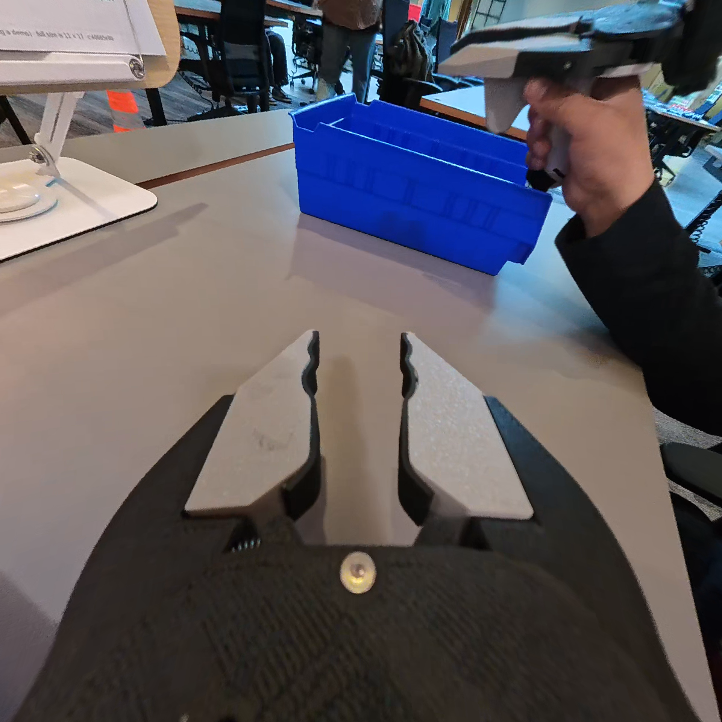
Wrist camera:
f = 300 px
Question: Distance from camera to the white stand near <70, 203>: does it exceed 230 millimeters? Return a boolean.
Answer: true

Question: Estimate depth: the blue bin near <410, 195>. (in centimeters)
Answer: about 32.9 centimeters

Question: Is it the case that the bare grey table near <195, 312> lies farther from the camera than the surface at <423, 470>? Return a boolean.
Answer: true

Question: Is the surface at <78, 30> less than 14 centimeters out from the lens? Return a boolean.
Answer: false

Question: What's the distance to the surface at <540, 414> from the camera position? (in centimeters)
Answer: about 24.5 centimeters

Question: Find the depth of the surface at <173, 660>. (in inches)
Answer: about 1.6 inches

